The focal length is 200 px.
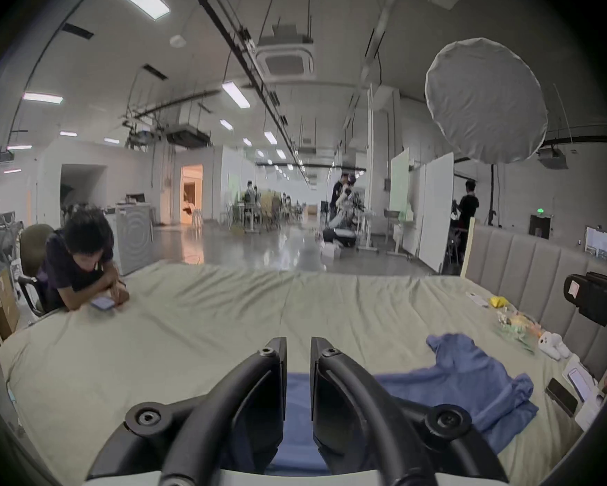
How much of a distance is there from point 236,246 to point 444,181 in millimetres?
3821

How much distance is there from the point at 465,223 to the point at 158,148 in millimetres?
9345

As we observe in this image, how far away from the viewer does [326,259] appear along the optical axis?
3.172 meters

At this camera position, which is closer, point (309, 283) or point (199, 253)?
point (309, 283)

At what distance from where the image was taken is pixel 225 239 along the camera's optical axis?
4.500m

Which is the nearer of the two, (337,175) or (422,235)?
(422,235)

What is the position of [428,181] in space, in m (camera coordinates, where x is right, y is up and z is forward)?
(2.191, 1.107, 2.952)

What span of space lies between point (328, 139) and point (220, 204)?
4.892 m

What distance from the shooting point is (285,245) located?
4.111 m

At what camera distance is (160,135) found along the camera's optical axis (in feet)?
17.405

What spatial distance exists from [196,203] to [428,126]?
936.3 cm

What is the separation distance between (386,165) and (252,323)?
6170mm

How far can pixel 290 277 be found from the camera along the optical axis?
0.947m

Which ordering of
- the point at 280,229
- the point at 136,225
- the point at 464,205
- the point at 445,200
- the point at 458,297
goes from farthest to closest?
1. the point at 280,229
2. the point at 464,205
3. the point at 445,200
4. the point at 136,225
5. the point at 458,297

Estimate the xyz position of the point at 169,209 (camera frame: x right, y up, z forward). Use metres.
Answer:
(-5.093, 1.340, 6.356)

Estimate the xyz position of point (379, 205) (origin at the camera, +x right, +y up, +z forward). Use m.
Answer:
(2.218, 1.099, 5.495)

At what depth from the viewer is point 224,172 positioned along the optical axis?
6.641 meters

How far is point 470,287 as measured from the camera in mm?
829

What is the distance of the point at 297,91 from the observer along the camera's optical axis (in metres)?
5.513

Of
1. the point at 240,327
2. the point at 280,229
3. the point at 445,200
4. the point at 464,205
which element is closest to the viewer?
the point at 240,327

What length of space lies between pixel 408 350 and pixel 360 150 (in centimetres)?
763.0

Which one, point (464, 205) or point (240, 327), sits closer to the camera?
point (240, 327)

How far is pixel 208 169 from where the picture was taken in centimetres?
647.7
